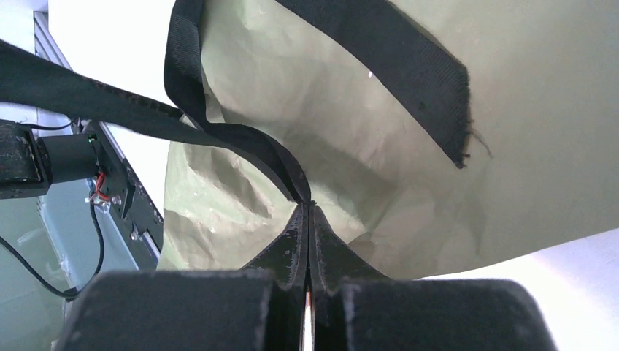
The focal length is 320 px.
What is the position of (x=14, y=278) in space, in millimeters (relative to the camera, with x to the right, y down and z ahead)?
(-1305, 453, 1370)

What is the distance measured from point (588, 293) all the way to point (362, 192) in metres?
0.10

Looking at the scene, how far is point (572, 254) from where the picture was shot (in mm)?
129

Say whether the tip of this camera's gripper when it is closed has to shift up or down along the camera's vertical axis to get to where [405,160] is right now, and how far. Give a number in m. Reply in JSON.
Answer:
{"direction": "up", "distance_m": 0.024}

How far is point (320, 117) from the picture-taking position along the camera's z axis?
16.1 cm

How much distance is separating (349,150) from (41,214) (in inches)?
38.76

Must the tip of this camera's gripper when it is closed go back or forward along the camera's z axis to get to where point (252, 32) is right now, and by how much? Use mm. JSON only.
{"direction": "forward", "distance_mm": 23}

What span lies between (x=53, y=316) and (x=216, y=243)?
6.319 feet

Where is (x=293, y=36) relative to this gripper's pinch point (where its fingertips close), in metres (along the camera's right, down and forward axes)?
(-0.008, -0.087, 0.010)

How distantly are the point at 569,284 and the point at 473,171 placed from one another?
0.07 metres

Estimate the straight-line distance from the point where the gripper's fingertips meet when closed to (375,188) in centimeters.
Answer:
3.4

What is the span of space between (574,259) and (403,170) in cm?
7.9

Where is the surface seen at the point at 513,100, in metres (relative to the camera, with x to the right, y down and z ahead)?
(0.071, -0.026, 0.110)

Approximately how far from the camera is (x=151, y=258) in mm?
399

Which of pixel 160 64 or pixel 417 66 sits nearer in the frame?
pixel 417 66

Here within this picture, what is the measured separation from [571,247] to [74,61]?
0.60 meters

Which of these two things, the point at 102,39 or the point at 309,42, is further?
the point at 102,39

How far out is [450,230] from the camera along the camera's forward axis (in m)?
0.14

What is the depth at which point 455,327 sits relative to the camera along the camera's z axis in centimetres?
3.0

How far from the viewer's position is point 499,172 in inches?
4.72

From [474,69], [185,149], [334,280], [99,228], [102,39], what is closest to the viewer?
[334,280]

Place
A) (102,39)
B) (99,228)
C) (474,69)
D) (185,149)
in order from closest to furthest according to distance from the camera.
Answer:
(474,69) → (185,149) → (102,39) → (99,228)

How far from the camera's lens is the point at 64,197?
0.63 m

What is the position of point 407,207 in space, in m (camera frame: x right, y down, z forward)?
(0.044, 0.014, 0.144)

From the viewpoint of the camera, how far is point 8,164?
344mm

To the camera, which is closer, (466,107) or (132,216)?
(466,107)

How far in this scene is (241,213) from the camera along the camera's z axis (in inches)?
8.12
